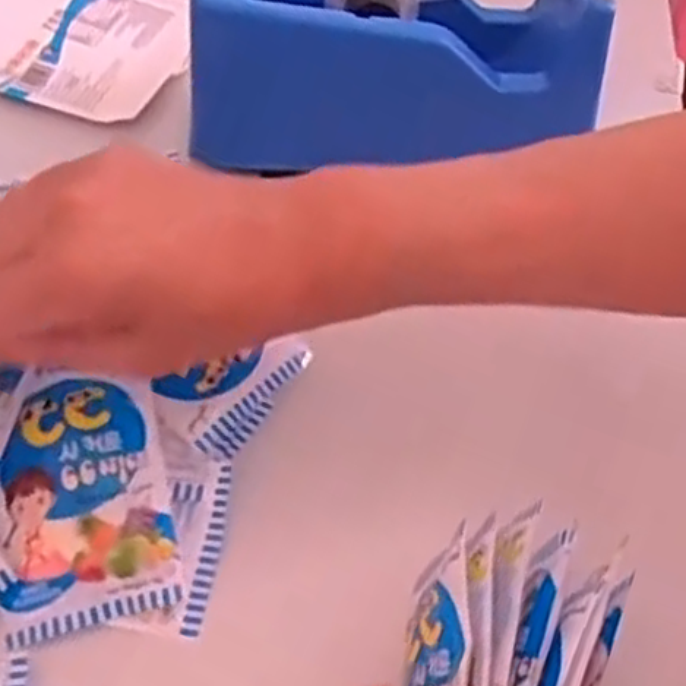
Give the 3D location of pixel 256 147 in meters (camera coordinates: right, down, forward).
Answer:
(-0.042, -0.097, 0.472)

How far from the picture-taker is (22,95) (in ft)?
1.685

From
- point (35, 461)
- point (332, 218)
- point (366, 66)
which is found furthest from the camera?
point (366, 66)

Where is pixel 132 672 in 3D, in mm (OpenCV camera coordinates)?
(-76, 119, 370)

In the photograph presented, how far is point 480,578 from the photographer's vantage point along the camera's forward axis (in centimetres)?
31.2

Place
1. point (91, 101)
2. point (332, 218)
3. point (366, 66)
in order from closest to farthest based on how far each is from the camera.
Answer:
point (332, 218) < point (366, 66) < point (91, 101)

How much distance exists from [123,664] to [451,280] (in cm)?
18.4

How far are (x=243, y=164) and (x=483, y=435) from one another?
0.183 meters

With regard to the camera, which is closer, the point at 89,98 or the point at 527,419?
the point at 527,419

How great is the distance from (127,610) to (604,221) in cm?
21.9

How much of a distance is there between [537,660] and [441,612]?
0.033 meters

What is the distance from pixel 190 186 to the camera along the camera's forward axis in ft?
1.090

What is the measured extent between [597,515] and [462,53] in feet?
0.712

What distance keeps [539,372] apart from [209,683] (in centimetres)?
17.5

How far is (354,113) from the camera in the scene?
46.2 centimetres

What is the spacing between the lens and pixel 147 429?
380mm

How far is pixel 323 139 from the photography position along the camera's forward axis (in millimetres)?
472

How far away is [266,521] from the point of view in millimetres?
404

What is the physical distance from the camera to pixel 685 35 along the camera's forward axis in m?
1.324

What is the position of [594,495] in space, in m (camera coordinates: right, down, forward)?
(0.104, 0.062, 0.393)

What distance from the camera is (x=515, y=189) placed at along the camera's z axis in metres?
0.334

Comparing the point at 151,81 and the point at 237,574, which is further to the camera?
the point at 151,81

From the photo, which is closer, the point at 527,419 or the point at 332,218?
the point at 332,218
